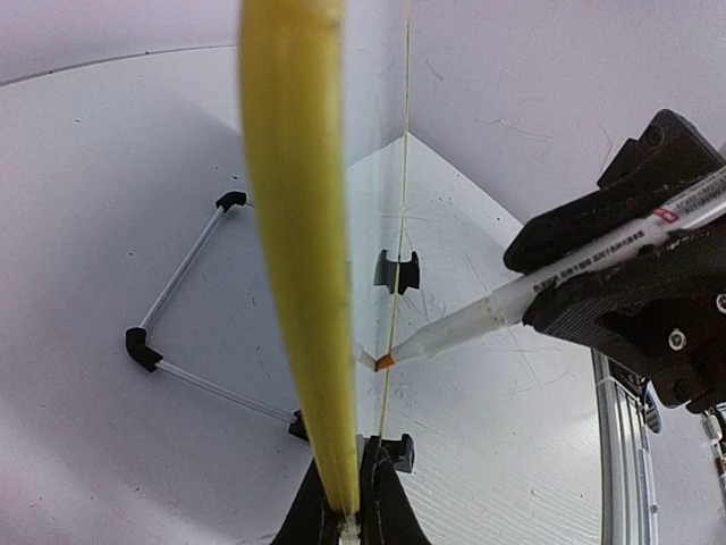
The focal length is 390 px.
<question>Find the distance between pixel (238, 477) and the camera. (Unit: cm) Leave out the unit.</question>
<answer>17.3</answer>
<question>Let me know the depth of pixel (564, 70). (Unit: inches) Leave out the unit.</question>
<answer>20.5</answer>
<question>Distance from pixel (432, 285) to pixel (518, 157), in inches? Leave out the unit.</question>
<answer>15.4</answer>
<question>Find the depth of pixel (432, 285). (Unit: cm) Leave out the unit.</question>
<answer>37.0</answer>
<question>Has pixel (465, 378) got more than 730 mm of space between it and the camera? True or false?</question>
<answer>False.</answer>
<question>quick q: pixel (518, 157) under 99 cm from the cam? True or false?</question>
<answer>True.</answer>
